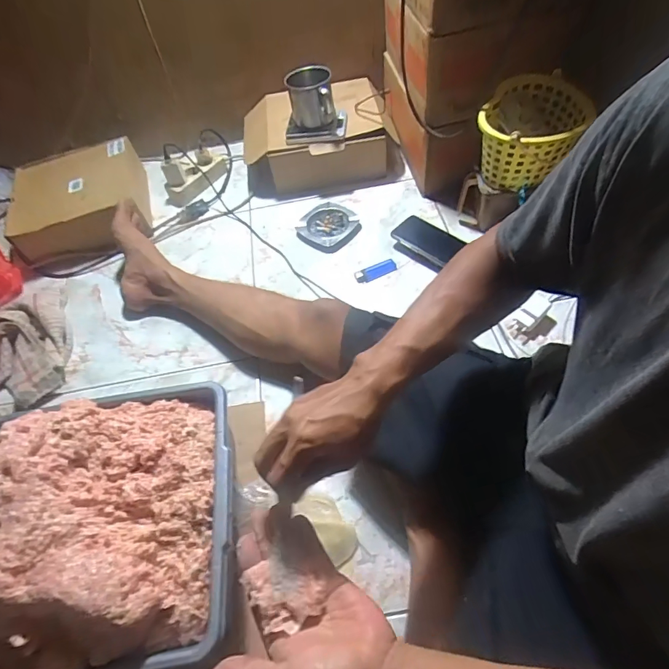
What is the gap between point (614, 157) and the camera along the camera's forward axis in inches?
10.29

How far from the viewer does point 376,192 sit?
3.180 ft

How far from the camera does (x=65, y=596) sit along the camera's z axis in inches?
15.38

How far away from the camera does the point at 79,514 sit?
0.45 meters

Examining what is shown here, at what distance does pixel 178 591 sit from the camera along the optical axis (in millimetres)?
445

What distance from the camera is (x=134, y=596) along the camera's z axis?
0.41 m

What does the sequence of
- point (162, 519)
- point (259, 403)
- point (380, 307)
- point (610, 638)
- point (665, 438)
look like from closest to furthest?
point (665, 438) < point (610, 638) < point (162, 519) < point (259, 403) < point (380, 307)

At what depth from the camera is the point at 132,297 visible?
798 mm

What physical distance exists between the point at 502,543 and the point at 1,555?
0.49 meters

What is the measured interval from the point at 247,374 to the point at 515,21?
2.226 ft

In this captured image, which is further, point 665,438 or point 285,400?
point 285,400

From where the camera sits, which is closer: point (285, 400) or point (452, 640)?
point (452, 640)

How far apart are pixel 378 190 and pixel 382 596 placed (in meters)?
0.78

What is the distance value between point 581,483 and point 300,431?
0.745 feet

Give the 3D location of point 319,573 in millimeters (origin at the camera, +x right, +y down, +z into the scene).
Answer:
(-13, 210, 376)

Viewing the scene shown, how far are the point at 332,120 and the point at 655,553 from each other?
88.7 cm

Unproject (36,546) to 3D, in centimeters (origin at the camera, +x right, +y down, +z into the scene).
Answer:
(-28.4, 20.2, 40.9)

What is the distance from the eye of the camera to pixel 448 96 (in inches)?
29.10

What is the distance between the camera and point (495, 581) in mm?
434

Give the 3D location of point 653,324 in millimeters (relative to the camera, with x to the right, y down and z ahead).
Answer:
(196, -6, 264)

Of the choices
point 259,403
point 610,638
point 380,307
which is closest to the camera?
point 610,638

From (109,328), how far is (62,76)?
830mm
